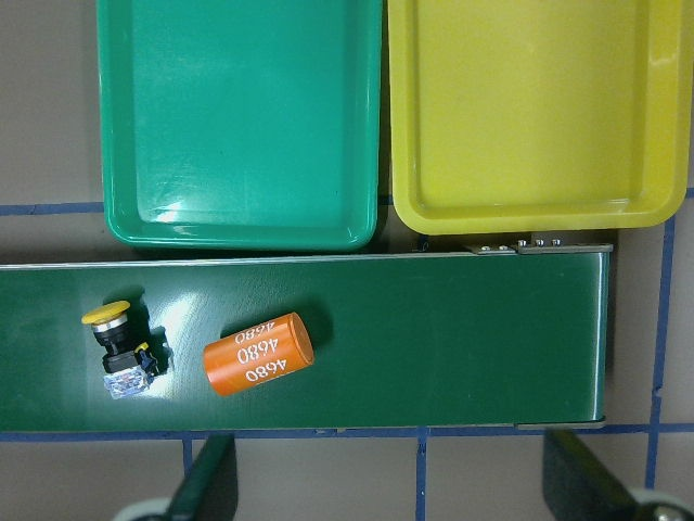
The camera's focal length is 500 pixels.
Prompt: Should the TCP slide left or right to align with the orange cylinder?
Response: left

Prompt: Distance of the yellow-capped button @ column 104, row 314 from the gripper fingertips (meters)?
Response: approx. 0.334 m

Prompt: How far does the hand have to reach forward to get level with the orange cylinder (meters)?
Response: approx. 0.243 m

